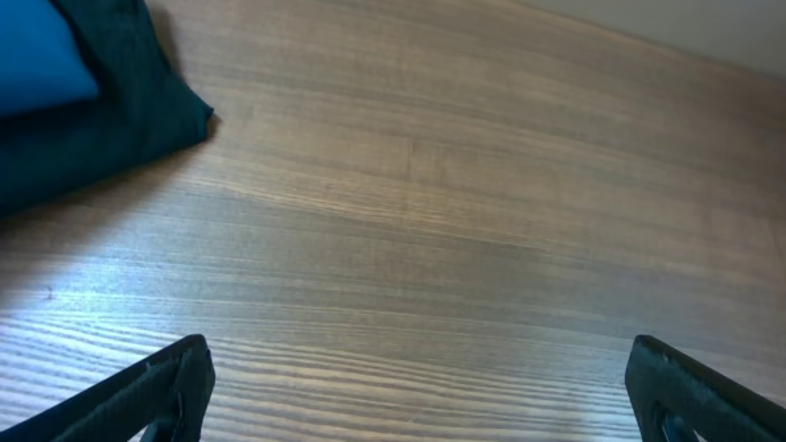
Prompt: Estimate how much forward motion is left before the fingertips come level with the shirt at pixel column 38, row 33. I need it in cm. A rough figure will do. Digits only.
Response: 22

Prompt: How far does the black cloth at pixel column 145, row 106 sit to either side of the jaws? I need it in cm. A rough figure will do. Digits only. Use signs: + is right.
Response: -22

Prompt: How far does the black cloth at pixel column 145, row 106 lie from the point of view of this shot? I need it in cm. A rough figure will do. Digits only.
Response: 34

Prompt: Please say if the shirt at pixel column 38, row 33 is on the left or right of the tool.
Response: left

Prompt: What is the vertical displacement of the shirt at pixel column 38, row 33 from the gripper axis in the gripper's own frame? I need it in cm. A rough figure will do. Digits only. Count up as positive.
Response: +5

